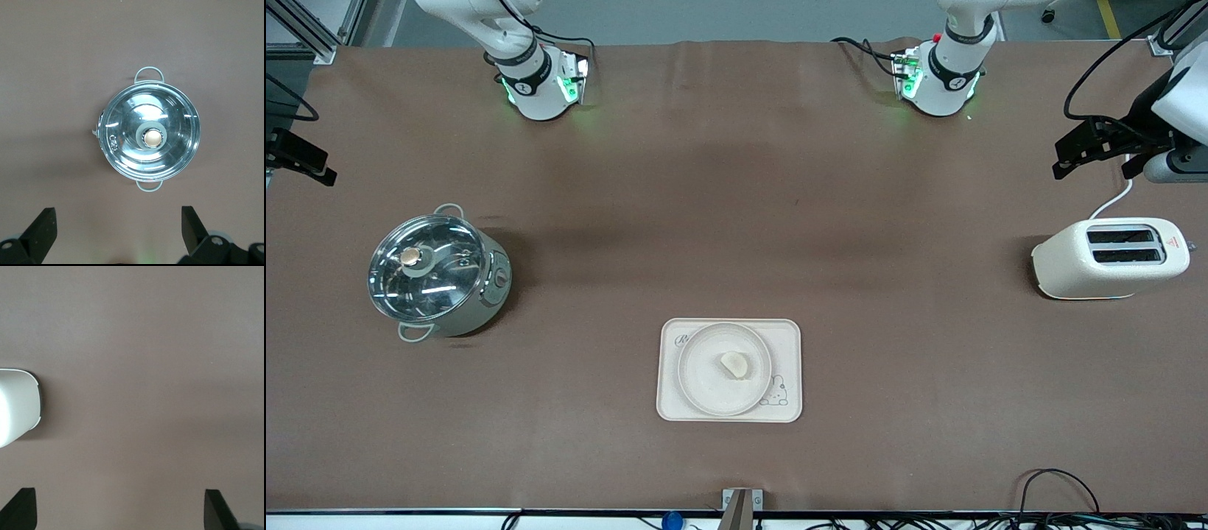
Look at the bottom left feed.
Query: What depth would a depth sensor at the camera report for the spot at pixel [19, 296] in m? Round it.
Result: 0.60 metres.
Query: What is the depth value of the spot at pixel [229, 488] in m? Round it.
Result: 0.67 metres.
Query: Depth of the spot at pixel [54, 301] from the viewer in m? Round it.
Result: 0.60 metres.
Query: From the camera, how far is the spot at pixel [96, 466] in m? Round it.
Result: 0.66 metres.
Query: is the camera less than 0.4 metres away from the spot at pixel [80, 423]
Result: Nope.
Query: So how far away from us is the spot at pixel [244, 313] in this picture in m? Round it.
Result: 0.60 metres.
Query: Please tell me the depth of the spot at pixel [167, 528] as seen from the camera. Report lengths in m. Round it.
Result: 0.69 metres.
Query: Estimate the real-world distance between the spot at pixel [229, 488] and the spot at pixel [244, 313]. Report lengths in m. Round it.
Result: 0.40 metres.
